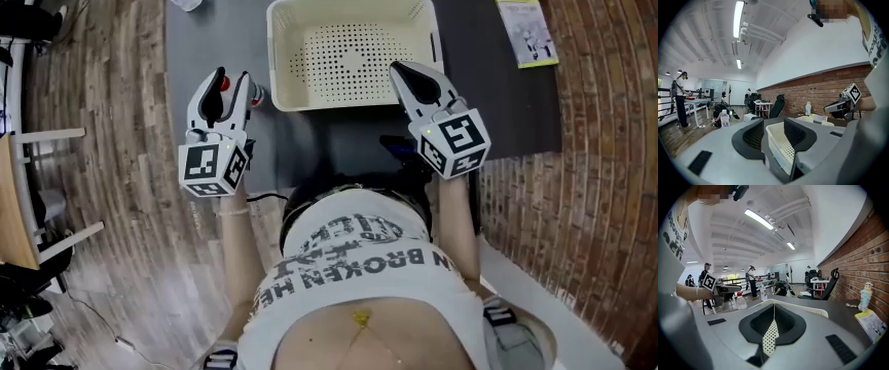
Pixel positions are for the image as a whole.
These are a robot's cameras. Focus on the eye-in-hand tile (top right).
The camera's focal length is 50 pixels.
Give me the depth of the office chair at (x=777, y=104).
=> 1.33 m.
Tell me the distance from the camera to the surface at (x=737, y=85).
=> 3.99 m.
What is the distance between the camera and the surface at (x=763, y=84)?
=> 2.78 m.
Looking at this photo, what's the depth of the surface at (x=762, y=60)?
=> 3.01 m.
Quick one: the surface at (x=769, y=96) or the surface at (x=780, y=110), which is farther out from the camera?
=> The surface at (x=769, y=96).
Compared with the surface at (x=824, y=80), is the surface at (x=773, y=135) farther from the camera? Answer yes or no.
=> No.
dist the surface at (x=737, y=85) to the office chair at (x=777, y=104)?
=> 4.14 m.
